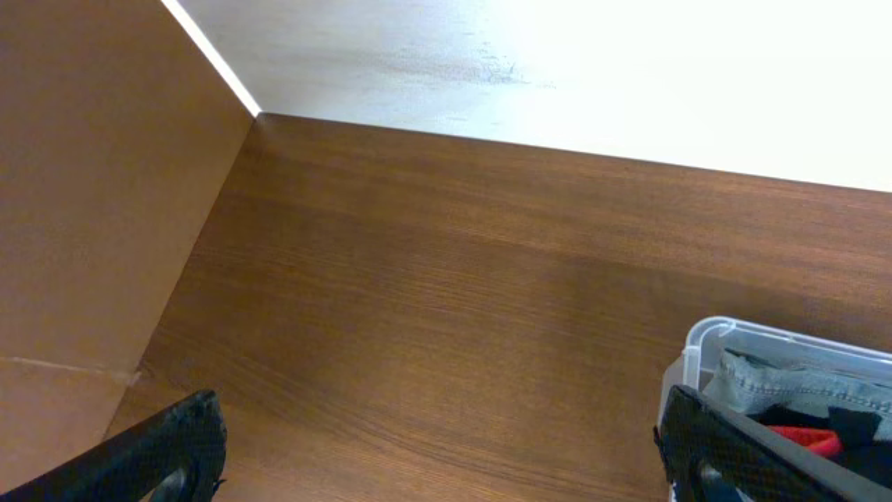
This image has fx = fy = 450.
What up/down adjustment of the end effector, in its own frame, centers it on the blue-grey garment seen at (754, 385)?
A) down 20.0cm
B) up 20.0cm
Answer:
A
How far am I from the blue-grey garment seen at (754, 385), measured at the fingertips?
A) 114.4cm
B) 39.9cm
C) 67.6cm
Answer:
B
